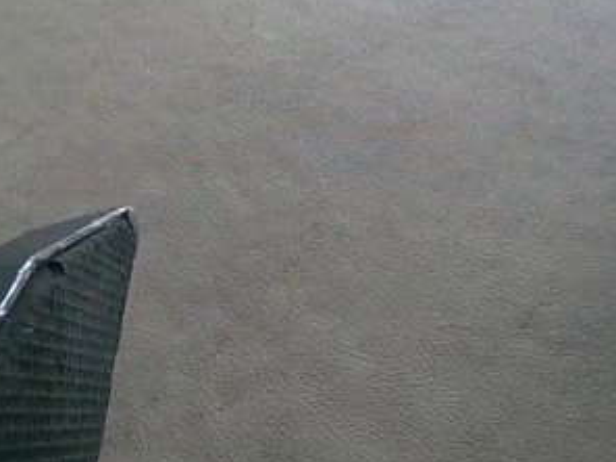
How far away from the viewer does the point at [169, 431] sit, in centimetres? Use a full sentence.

The distance between the lens and the point at [169, 431] is 9.8 cm.

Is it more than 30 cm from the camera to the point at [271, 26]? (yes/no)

no

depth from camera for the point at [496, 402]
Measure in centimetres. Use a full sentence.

The camera sees the point at [496, 402] at a depth of 9.7 cm.

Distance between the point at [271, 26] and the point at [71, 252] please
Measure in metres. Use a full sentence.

Measured in 3D, the distance from the point at [271, 26] to the point at [71, 252] is 0.075 m.

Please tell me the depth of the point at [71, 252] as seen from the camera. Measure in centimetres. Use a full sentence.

The distance between the lens and the point at [71, 252] is 8.4 cm.

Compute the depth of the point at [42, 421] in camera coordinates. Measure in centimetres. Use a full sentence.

From the lens, the point at [42, 421] is about 7.6 cm away.

